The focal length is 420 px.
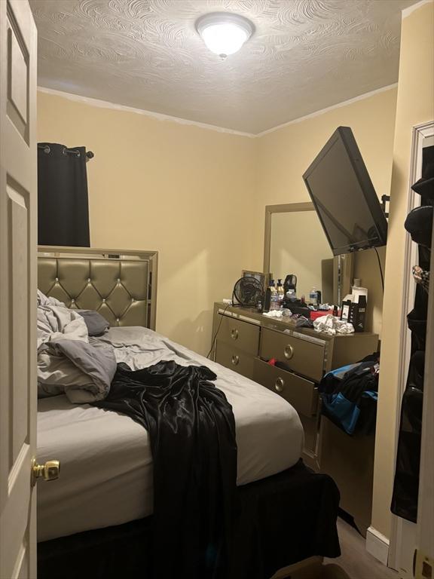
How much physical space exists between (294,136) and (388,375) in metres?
2.40

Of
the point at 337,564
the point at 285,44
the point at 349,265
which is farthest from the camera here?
the point at 349,265

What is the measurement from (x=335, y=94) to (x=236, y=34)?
1153 millimetres

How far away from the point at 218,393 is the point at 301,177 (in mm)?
2315

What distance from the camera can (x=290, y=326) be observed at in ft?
9.50

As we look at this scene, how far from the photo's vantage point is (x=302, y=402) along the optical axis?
271 centimetres

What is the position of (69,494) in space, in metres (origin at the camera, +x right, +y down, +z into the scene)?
(-0.50, 0.69, 1.42)

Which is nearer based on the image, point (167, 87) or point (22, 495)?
point (22, 495)

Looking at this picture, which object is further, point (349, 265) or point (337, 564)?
point (349, 265)

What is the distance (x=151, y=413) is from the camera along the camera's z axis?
1700 mm

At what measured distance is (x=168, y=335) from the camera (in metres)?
3.93

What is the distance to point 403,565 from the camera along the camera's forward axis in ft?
6.41

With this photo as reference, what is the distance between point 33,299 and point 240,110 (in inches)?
116

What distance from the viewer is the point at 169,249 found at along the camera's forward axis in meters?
3.87

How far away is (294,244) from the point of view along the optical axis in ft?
12.0

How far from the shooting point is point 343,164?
7.51ft

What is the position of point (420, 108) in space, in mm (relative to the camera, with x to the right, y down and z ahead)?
(890, -794, 1853)

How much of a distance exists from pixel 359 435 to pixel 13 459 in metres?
1.93

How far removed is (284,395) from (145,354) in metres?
1.00

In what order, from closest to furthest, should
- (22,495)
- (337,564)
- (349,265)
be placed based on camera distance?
(22,495) < (337,564) < (349,265)

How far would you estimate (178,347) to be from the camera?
9.20 ft

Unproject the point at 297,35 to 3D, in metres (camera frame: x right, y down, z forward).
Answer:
(0.43, -1.36, 2.27)

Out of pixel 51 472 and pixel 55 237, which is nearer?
pixel 51 472
